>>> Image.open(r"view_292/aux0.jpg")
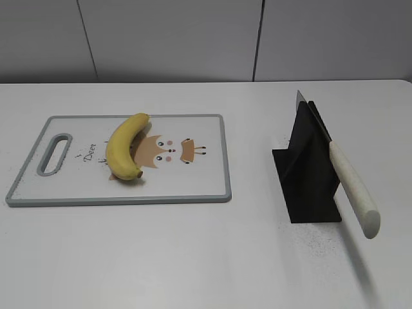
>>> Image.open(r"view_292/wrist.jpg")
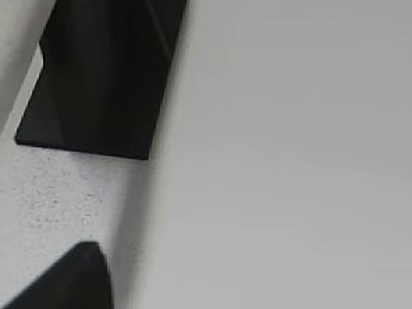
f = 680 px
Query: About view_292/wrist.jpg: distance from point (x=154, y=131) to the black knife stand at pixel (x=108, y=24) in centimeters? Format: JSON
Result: {"value_cm": 7.1}
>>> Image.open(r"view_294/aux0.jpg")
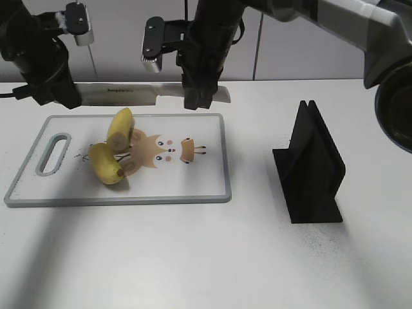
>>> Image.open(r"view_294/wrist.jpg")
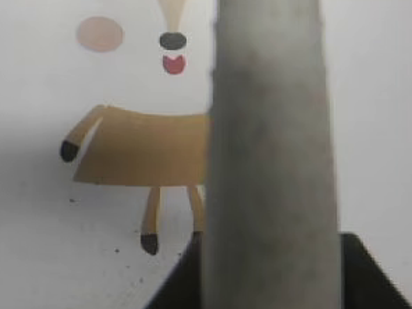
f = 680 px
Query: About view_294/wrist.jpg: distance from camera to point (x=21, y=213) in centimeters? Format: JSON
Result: {"value_cm": 22.3}
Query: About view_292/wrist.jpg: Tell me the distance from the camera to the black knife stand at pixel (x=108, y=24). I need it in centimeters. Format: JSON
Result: {"value_cm": 40.5}
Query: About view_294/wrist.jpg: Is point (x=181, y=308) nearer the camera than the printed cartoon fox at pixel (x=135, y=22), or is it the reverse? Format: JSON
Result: {"value": "point (x=181, y=308)"}
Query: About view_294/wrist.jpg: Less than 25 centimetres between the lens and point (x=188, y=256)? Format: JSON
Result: {"value": true}
